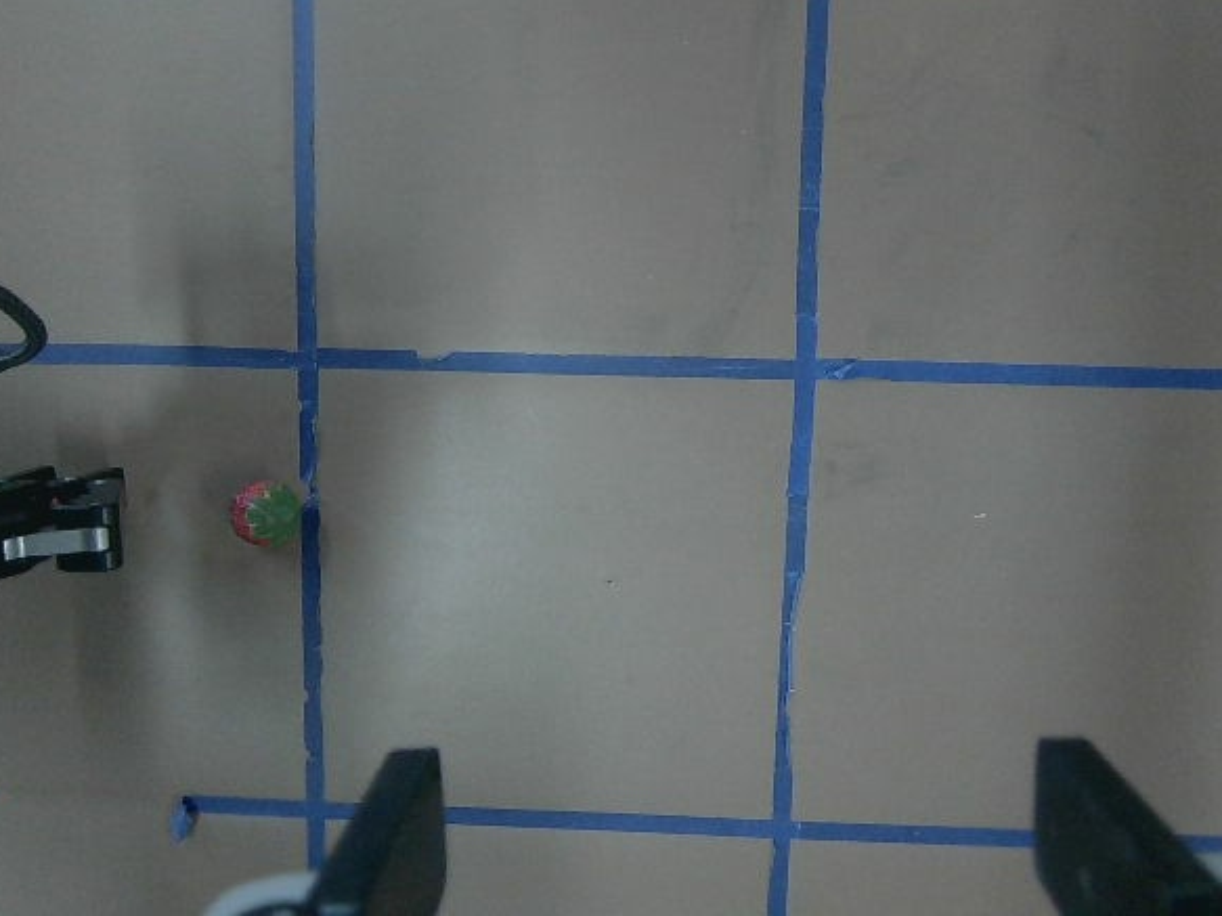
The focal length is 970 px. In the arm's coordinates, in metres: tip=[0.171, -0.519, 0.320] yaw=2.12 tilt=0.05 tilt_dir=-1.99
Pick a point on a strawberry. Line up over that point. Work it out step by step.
Strawberry: at (267, 508)
Where the gripper would land: (710, 493)
Error right in the image ≈ -0.209 m
Error up in the image ≈ 0.001 m
Image right, in the arm's axes = (cos(yaw), sin(yaw)) = (cos(2.12), sin(2.12)) = (-0.522, 0.853)
Image up, in the arm's axes = (-sin(yaw), cos(yaw)) = (-0.853, -0.522)
Move = error right × image right + error up × image up = -0.209 × (-0.522, 0.853) + 0.001 × (-0.853, -0.522) = (0.108, -0.179) m
Goal = tip + move = (0.171, -0.519) + (0.108, -0.179) = (0.279, -0.698) m
Length of the move = √(0.108² + (-0.179)²) = 0.209 m
Already lined up (within 0.02 m)? 0.209 ≥ 0.02, so no
